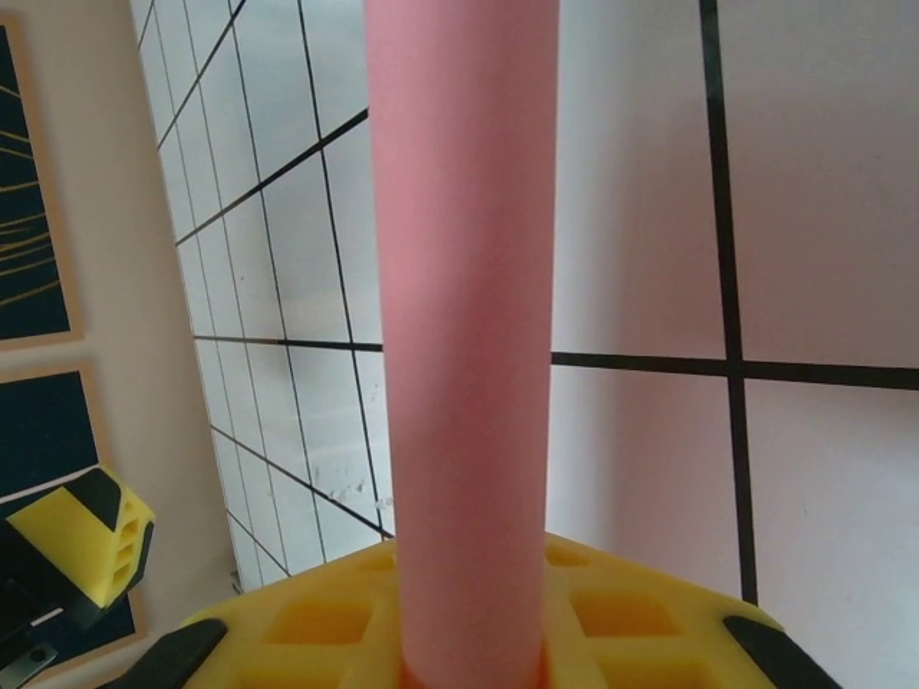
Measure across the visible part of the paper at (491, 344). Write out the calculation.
Physical size ≈ 1.4 cm
Opposite edges: (384, 344), (550, 344)
Size in the image = 550 − 384 = 166 px
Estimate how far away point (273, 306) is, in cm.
38.0
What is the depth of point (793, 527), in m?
0.12
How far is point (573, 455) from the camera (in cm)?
17.3
